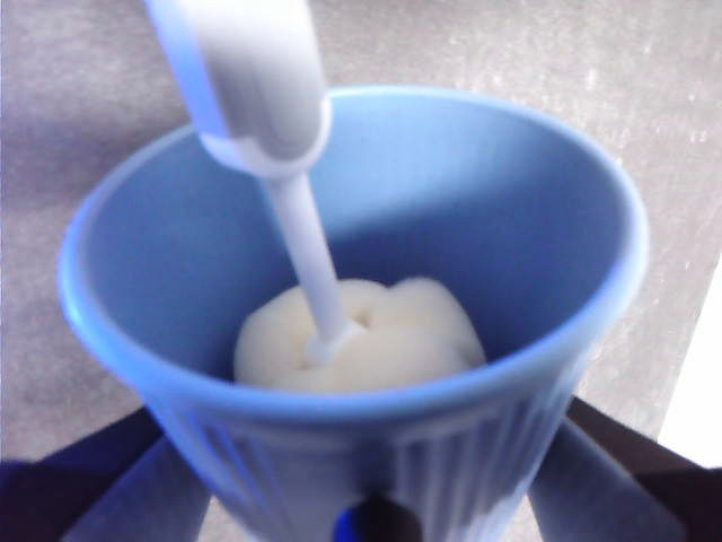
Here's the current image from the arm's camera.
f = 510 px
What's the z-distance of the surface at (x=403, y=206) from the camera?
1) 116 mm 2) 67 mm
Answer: 1
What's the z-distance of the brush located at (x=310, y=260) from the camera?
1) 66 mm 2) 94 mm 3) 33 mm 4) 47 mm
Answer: 2
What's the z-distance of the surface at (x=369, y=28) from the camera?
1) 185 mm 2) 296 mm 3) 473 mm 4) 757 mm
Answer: 1
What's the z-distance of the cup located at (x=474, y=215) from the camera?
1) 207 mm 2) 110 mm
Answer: 2
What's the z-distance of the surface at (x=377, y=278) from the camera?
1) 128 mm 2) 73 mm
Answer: 1
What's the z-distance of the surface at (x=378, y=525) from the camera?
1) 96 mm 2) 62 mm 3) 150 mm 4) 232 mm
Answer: 2
